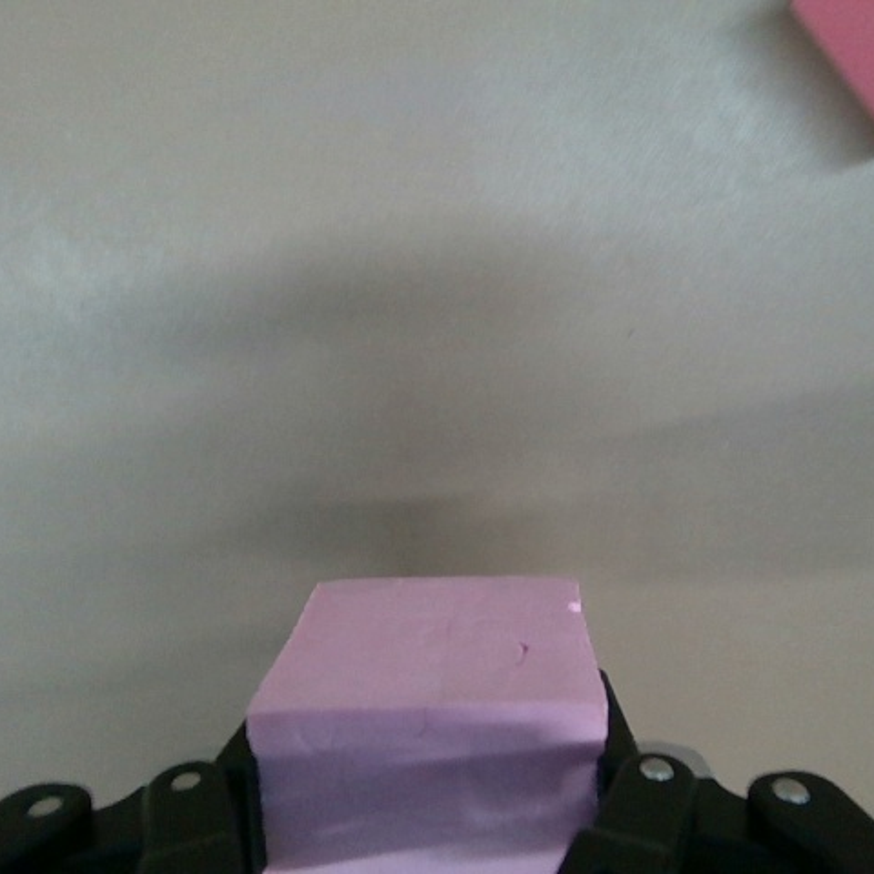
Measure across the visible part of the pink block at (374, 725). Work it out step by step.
True size ≈ 6.1 cm
Edge pixels: (248, 725), (605, 725)
Size in pixels = 605 − 248 = 357 px
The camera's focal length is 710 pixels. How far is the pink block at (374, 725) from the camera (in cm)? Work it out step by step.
Distance = focal length × true size ÷ size in pixels = 710 × 6.1 ÷ 357 = 12.1 cm
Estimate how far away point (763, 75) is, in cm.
22.0
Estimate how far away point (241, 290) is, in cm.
25.3
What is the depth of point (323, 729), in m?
0.120
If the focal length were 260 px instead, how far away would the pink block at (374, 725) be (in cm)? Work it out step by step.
Distance = focal length × true size ÷ size in pixels = 260 × 6.1 ÷ 357 = 4.4 cm
